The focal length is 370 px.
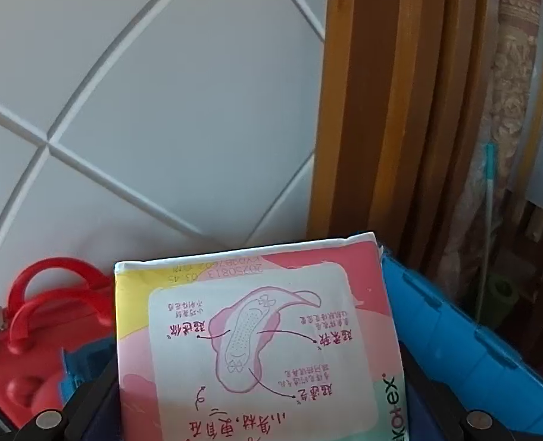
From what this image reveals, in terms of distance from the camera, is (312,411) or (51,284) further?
(51,284)

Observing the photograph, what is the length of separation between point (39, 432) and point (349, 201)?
0.666 meters

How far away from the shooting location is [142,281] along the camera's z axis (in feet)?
0.319

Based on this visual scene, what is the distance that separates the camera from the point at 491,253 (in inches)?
50.86

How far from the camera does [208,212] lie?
0.651 m

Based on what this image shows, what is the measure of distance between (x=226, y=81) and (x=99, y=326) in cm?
41.1

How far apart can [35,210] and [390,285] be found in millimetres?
506

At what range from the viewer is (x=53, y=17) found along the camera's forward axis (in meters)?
0.355

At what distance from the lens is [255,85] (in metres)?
0.591

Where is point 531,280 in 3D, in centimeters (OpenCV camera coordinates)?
(106.5, 22.5, 121.3)

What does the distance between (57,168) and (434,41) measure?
65.7 cm

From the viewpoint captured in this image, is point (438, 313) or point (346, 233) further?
point (346, 233)

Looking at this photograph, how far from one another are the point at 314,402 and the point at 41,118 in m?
0.488

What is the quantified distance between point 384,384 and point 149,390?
0.203 ft

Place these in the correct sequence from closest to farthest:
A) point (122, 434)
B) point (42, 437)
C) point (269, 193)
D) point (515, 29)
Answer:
point (42, 437) < point (122, 434) < point (269, 193) < point (515, 29)

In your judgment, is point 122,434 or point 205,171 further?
point 205,171

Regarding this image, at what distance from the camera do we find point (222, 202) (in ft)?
2.162

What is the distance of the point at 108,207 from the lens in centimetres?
52.6

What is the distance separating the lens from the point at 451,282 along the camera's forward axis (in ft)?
3.742

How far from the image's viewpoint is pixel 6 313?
1.345 feet

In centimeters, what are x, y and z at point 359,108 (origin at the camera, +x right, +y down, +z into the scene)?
(15.0, -19.2, 59.2)

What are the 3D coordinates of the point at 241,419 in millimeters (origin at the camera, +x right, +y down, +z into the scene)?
(-7, 49, 81)

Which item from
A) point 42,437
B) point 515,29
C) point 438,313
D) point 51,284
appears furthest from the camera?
point 515,29
